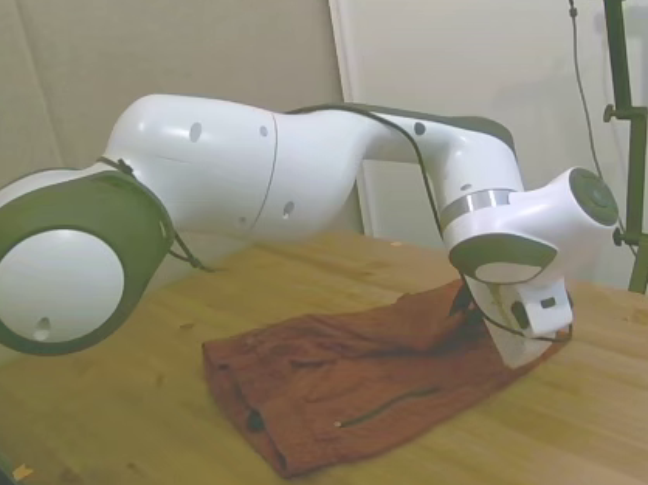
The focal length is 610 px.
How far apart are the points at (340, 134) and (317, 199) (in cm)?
6.9
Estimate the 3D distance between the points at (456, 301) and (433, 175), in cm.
26.5
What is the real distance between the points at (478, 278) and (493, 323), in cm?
17.6
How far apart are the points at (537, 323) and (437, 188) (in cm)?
19.3
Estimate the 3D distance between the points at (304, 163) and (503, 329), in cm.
40.2
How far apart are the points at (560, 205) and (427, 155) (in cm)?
14.5
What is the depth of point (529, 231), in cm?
58.8
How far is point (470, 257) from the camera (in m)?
0.588
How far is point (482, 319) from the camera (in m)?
0.789
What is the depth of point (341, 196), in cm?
48.1
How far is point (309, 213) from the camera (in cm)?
46.4
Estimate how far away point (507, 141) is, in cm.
66.3
